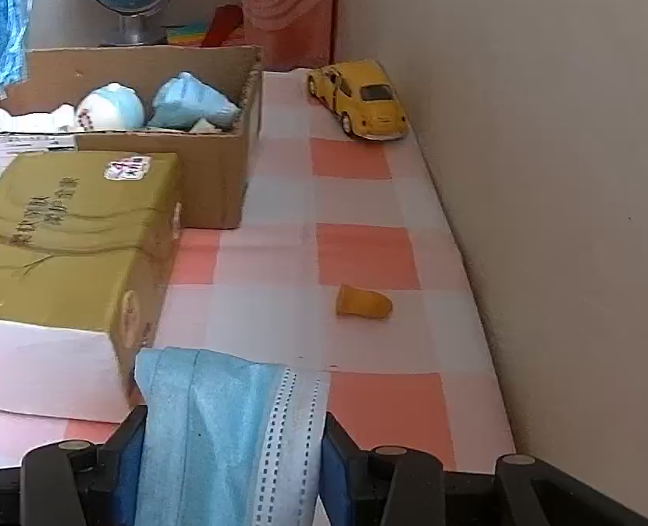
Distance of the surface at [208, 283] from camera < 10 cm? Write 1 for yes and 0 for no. 0
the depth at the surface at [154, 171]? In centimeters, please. 27.7
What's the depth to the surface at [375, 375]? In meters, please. 0.263
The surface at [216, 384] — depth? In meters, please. 0.129
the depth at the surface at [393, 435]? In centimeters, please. 23.9
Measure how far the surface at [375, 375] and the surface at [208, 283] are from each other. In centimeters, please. 10.2
